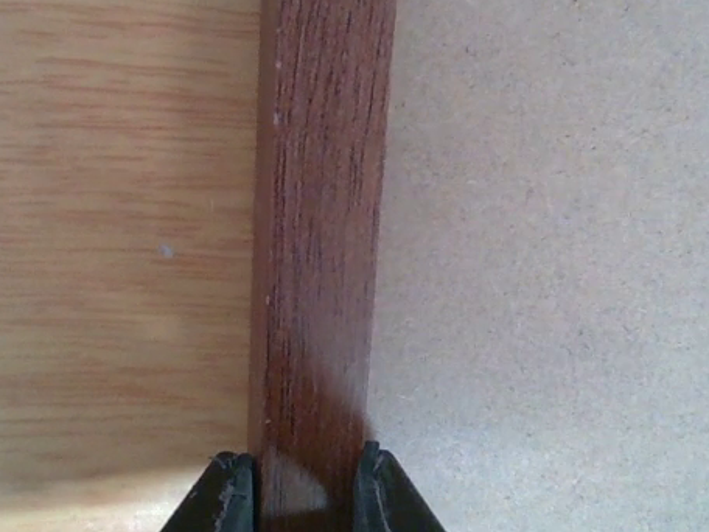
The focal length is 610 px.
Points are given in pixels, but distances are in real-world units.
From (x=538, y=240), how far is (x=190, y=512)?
2.92 inches

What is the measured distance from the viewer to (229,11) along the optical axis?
8.8 cm

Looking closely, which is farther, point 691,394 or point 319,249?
point 691,394

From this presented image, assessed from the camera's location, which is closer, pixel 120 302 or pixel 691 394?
pixel 120 302

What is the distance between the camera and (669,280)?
121 mm

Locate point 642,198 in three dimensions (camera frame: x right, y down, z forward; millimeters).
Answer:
(52, -12, 115)

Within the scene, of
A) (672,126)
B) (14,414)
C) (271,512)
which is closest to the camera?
(271,512)

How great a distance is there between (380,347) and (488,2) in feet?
0.194

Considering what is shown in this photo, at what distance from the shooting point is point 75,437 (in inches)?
3.77

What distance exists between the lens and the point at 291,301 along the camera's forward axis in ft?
0.273

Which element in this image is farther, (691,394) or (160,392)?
(691,394)

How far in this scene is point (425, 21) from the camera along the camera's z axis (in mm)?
96

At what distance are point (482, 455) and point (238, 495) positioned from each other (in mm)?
58

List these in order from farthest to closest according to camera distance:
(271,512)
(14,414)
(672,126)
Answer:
(672,126) > (14,414) > (271,512)

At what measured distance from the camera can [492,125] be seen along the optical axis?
0.104 meters

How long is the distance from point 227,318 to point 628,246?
7.5 cm

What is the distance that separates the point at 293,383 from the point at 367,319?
14mm

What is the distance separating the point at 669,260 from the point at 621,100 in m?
0.032

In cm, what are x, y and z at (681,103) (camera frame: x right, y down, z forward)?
(5.8, -2.9, 11.3)

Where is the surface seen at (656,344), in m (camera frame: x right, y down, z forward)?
(0.059, 0.015, 0.123)

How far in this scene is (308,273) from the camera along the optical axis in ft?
0.274

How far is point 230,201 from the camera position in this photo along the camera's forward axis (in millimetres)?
94

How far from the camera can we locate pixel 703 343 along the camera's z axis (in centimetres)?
12.7
